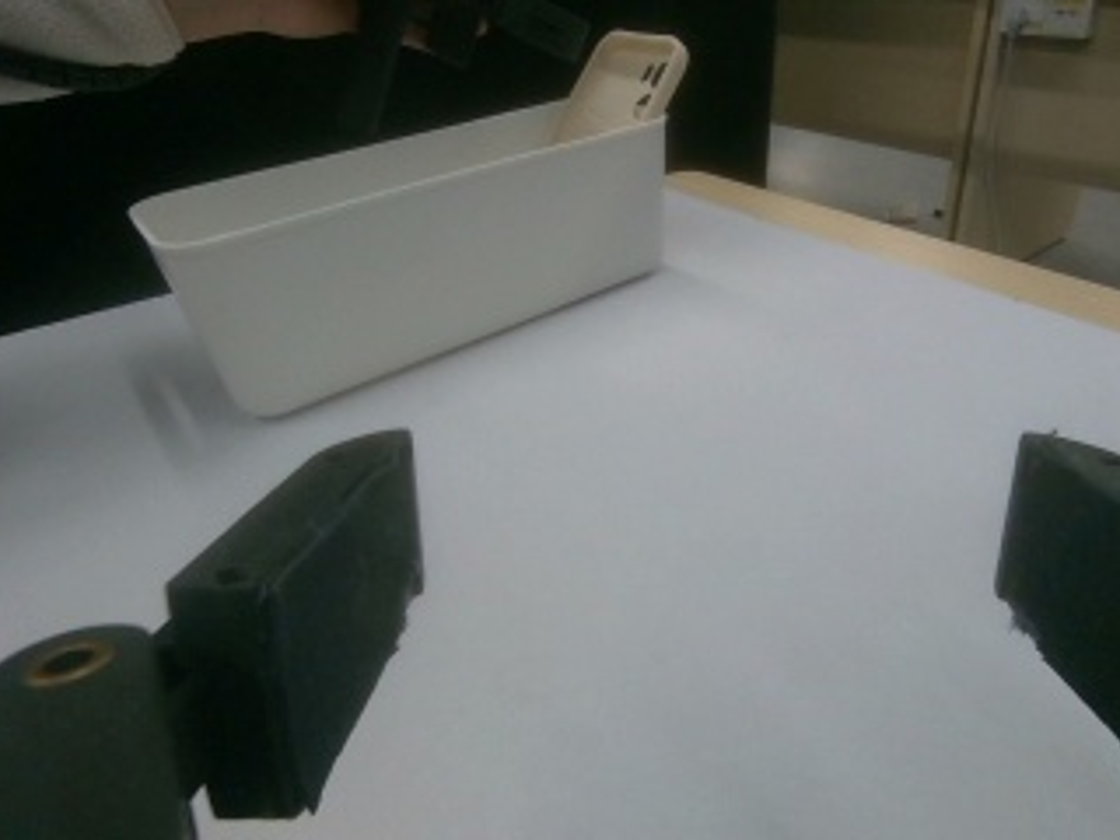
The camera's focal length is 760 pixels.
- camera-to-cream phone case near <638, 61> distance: 46 cm
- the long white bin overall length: 26 cm
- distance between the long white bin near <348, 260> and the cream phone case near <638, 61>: 22 cm
